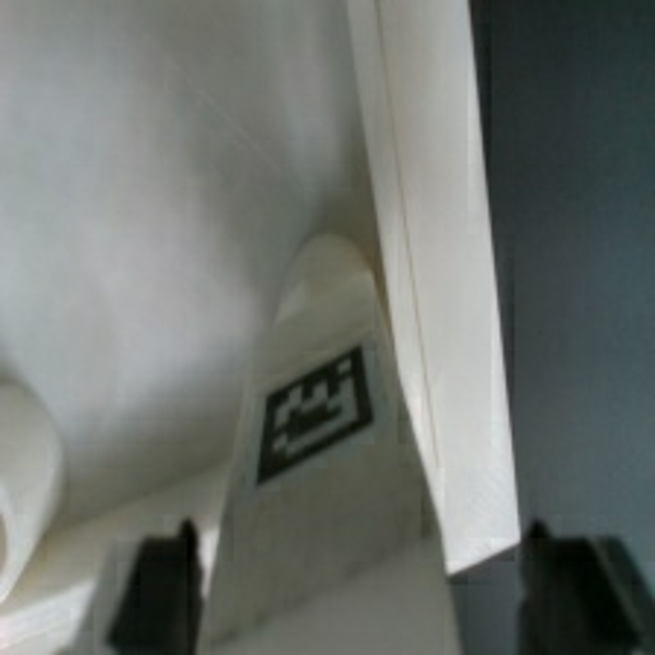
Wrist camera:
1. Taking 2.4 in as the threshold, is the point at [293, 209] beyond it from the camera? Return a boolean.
true
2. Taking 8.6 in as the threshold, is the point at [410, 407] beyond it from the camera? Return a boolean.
false
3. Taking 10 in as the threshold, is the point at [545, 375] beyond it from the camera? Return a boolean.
false
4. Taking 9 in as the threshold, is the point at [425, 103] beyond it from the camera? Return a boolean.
false
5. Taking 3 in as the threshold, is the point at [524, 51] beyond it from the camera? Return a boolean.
true
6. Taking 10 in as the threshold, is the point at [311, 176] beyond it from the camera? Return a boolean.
false
